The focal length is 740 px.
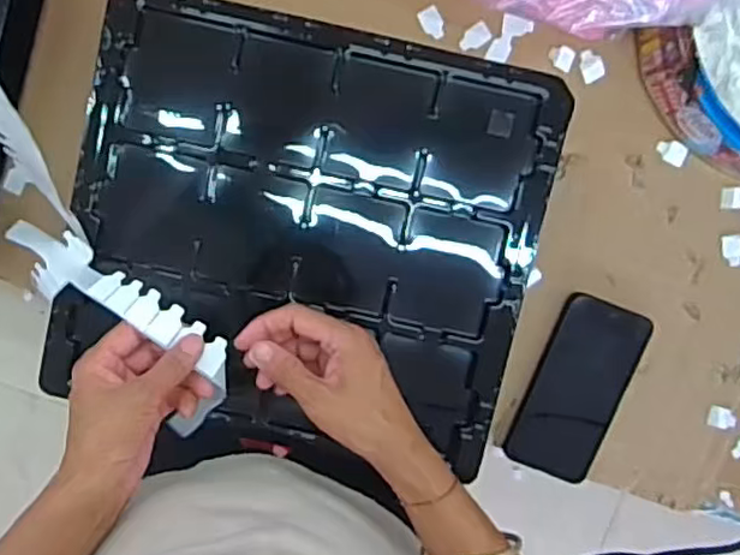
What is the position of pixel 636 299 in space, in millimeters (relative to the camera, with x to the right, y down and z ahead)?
(239, 21, 709)

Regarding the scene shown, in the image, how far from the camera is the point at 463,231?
2.037 ft

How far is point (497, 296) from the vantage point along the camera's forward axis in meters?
0.622

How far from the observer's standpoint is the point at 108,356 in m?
0.493

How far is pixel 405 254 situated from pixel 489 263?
68 mm

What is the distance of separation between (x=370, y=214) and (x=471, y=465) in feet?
0.733

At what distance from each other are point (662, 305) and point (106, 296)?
0.495 meters

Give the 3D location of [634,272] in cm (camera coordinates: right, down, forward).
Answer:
(23.7, -0.4, 70.7)

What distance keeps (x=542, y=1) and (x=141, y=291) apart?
0.354 metres

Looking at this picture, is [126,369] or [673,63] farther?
[673,63]

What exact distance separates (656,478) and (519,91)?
386 millimetres

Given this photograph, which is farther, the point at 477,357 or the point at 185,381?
the point at 477,357

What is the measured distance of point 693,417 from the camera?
28.46 inches

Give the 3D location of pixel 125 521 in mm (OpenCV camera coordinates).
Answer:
(-159, 160, 463)

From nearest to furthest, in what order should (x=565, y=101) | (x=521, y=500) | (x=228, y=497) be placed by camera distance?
1. (x=228, y=497)
2. (x=565, y=101)
3. (x=521, y=500)

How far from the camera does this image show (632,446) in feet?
2.359

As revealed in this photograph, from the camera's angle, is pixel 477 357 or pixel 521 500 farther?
pixel 521 500

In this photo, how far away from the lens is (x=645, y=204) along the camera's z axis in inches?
27.76

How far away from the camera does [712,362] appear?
71.9 cm

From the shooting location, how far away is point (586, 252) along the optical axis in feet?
2.299

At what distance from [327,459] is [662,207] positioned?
377 millimetres

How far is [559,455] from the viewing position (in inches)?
27.88

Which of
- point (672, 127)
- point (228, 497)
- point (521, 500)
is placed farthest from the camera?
point (521, 500)
